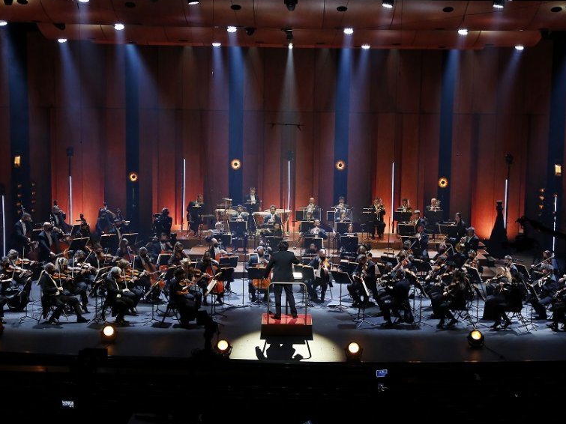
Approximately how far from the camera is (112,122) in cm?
2258

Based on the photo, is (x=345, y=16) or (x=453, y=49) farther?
(x=453, y=49)

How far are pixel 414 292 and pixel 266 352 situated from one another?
4.12 meters

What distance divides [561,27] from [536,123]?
14.8ft

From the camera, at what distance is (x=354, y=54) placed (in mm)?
22556

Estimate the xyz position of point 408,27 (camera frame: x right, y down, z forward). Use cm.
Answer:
(292, -428, 1749)

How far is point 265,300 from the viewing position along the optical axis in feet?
51.0

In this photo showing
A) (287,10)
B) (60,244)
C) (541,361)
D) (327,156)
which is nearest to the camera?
(541,361)

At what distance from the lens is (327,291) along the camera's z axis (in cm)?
1676

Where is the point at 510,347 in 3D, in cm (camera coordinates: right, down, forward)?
(388, 230, 1282)

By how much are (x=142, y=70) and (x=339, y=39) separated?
657cm

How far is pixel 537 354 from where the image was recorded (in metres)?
12.4

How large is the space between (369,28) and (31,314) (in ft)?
32.9

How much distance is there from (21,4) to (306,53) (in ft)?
29.5

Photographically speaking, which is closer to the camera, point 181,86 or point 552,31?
point 552,31

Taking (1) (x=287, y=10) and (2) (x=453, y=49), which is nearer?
(1) (x=287, y=10)

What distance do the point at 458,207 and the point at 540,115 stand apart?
3531 mm

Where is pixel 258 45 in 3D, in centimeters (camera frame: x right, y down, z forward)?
(-67, -454, 2057)

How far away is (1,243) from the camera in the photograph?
1916 centimetres

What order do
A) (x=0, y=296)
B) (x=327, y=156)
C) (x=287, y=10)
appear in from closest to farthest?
1. (x=0, y=296)
2. (x=287, y=10)
3. (x=327, y=156)

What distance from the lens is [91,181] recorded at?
22.3 metres

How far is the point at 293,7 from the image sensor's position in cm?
1569

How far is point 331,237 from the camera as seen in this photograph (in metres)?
20.2
